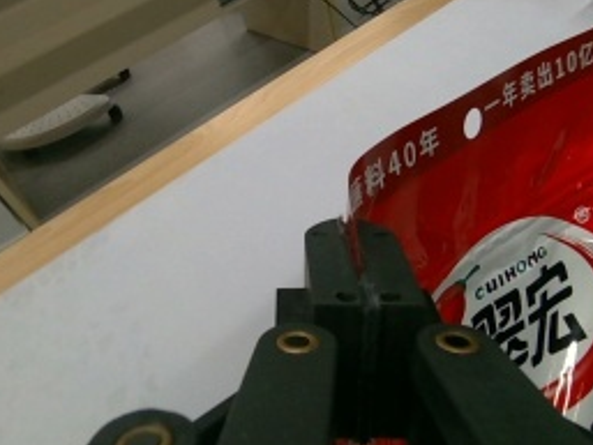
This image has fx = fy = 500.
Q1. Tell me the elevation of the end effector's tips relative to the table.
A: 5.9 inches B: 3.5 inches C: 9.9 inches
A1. A

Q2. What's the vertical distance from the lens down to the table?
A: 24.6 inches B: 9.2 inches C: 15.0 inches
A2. B

